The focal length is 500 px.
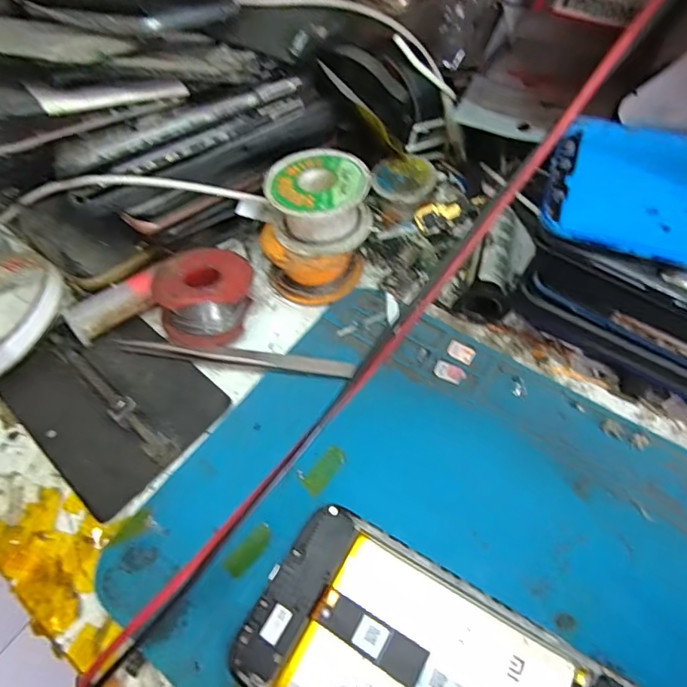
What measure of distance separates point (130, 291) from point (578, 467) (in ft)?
0.796

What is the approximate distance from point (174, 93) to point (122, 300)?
12.5 centimetres

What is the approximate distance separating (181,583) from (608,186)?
0.775 feet

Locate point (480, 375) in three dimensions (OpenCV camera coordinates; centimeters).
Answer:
(6.8, 1.6, 24.9)

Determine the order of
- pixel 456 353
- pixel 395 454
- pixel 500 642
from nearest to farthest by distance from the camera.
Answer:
pixel 500 642, pixel 395 454, pixel 456 353

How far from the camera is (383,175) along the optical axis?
0.310 meters

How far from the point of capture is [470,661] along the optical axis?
17.6 cm

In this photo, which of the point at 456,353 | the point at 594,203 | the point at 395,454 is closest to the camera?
the point at 594,203

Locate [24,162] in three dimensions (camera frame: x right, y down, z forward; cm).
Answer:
(-21.0, -11.9, 32.8)

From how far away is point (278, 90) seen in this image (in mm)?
286

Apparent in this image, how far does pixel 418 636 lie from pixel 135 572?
11.9cm

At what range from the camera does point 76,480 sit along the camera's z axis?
234mm

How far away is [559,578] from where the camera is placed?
7.81 inches

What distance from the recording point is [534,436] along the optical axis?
23.0 centimetres

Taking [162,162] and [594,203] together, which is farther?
[162,162]

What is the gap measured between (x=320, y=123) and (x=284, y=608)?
0.865ft

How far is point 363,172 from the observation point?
258mm

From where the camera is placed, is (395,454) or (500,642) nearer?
(500,642)

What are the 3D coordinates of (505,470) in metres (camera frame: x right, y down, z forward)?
(0.073, 0.057, 0.224)

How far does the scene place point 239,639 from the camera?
18.6 cm

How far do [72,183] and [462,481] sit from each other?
25.6cm

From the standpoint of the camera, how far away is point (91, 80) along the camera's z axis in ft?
0.884

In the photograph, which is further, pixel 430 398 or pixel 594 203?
pixel 430 398
